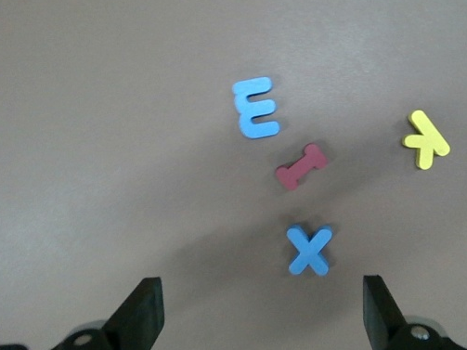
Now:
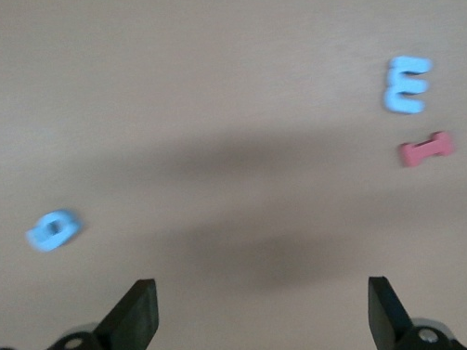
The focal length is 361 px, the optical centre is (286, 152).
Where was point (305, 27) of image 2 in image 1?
[139, 84]
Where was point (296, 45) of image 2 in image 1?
[137, 105]
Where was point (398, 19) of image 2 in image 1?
[225, 44]
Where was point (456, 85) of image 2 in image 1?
[309, 91]
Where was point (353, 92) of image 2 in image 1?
[208, 132]
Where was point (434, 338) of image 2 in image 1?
on the gripper
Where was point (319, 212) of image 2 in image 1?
[221, 261]
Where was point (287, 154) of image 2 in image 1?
[168, 214]
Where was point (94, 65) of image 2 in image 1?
out of view
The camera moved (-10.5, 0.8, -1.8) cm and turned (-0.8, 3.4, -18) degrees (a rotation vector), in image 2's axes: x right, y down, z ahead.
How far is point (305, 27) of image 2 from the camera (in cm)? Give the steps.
Match in image 1: (139, 84)
Lens distortion: small
Corrected for the turn = (139, 84) rotated by (0.8, -3.4, 18) degrees = (143, 30)
Shift in x = 143 − 305 = -162 px
Pixels from centre = 143 − 286 = -143 px
Depth = (focal length × move right − pixels from centre × move ahead) / shift = (361 × (-10.5) − (-143) × (-1.8)) / (-162) = (-3790.5 − 257.4) / (-162) = -4047.9 / (-162) = 25.0 cm
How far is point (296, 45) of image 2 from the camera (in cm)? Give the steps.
Match in image 1: (137, 105)
Lens distortion: small
Corrected for the turn = (137, 105) rotated by (0.8, -3.4, 18) degrees = (135, 50)
Shift in x = 135 − 296 = -161 px
Pixels from centre = 135 − 286 = -151 px
Depth = (focal length × move right − pixels from centre × move ahead) / shift = (361 × (-10.5) − (-151) × (-1.8)) / (-161) = (-3790.5 − 271.8) / (-161) = -4062.3 / (-161) = 25.2 cm
